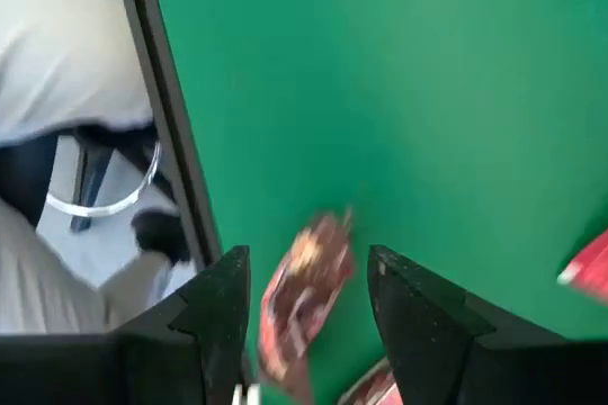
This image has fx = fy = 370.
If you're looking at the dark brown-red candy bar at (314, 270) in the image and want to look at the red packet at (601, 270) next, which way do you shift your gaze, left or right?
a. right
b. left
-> a.
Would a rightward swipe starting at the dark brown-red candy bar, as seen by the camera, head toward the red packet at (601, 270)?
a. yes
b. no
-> a.
